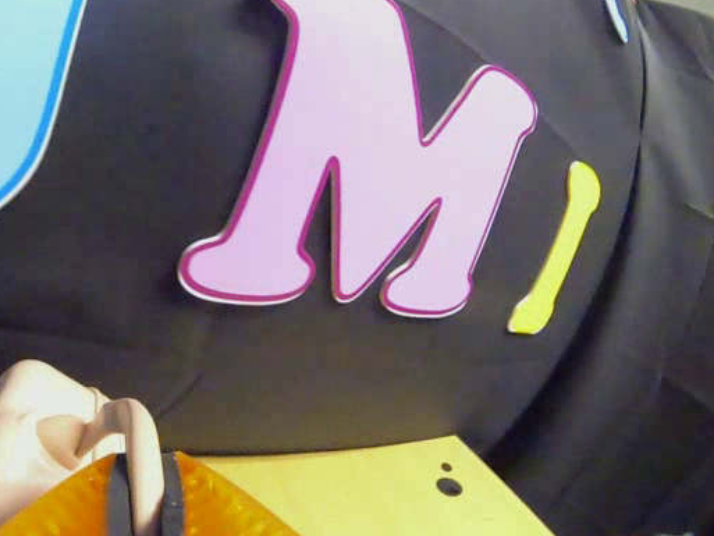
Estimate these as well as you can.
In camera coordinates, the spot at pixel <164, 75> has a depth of 10.0 inches.
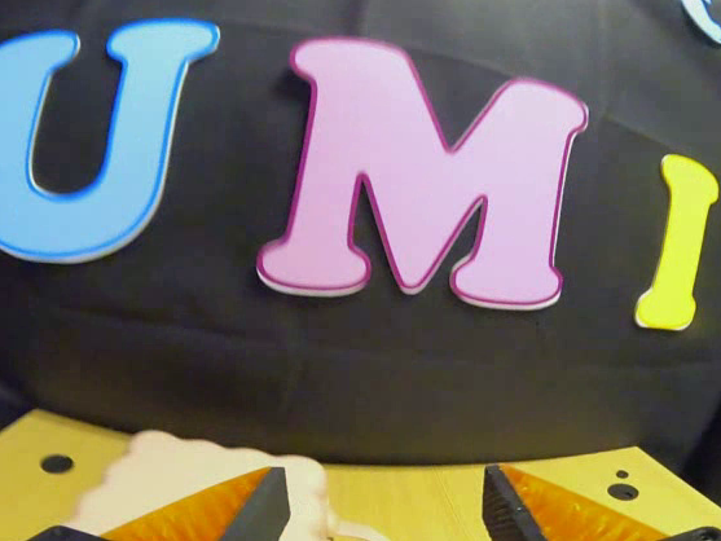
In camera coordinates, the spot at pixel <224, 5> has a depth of 14.6 inches.
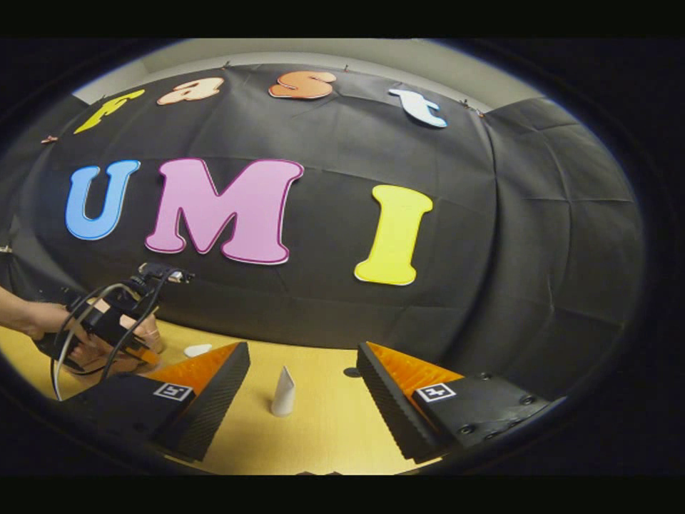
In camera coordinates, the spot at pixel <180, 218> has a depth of 16.9 inches.
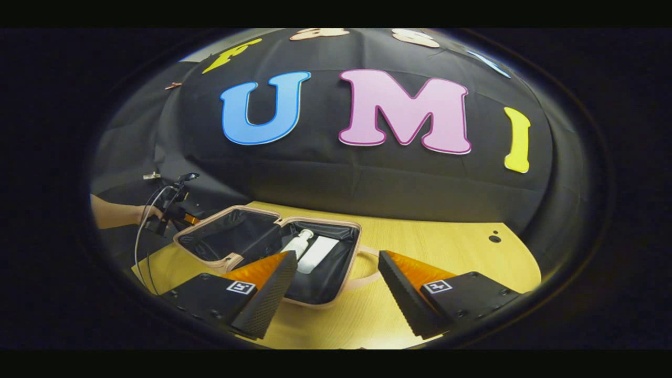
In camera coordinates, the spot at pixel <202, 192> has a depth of 18.9 inches.
